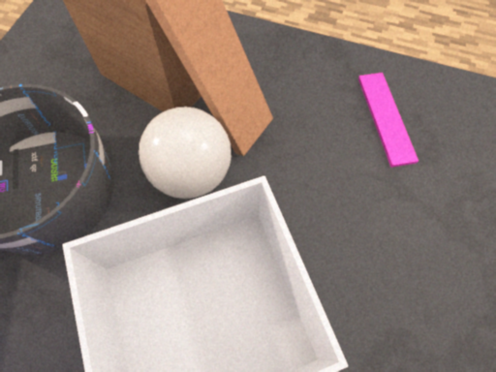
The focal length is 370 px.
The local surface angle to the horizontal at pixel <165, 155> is 36°.
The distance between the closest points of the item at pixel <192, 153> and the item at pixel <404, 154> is 13.3 cm.
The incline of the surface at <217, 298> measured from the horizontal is 0°.
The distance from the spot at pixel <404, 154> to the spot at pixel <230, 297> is 18.4 cm.
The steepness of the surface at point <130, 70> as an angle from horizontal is 90°.
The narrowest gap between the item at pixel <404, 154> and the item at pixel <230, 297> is 11.6 cm.
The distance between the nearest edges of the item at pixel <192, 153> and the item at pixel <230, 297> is 1.8 cm.
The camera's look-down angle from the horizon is 66°.
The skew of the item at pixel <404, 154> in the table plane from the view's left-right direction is 80°.
